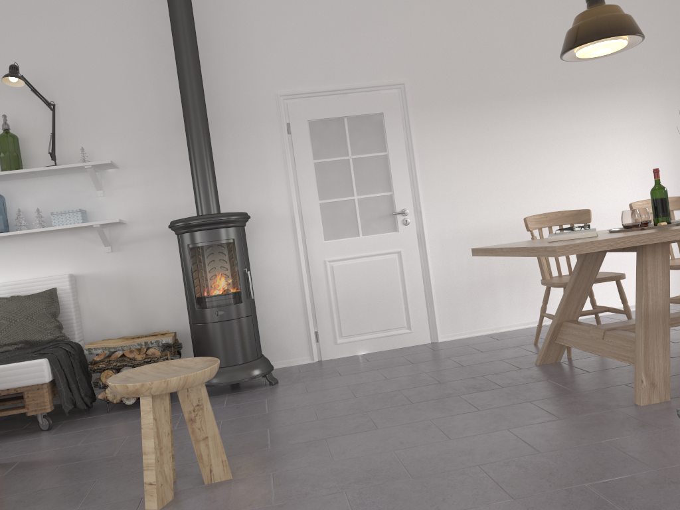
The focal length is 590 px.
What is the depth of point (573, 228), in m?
3.029
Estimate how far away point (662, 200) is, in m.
3.041
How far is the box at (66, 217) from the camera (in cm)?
416.7
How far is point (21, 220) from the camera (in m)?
4.102
